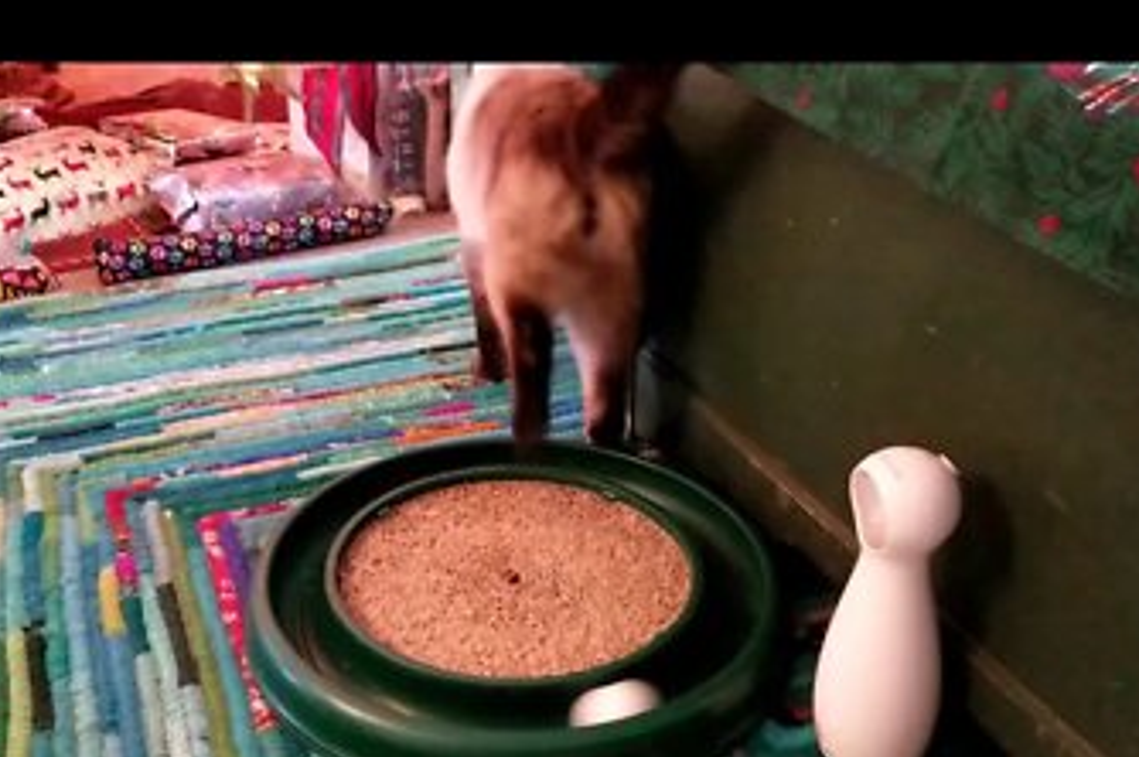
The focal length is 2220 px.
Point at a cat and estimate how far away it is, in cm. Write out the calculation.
Position in the image: (560, 226)
Endpoints: (547, 434), (560, 66)
Apparent span = sqrt((560 - 547)^2 + (434 - 66)^2) = 368 px
Physical span: about 28.8 cm
Distance from the camera = focal length * physical span / apparent span = 2220 * 28.8 / 368 = 173.7 cm
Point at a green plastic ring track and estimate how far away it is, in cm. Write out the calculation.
Position in the image: (530, 710)
Endpoints: (250, 649), (782, 649)
Apparent span = 782 - 250 = 532 px
Physical span: about 46.2 cm
Distance from the camera = focal length * physical span / apparent span = 2220 * 46.2 / 532 = 192.8 cm
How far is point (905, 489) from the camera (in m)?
1.816
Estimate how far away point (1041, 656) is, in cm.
187.4
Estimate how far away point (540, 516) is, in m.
2.092
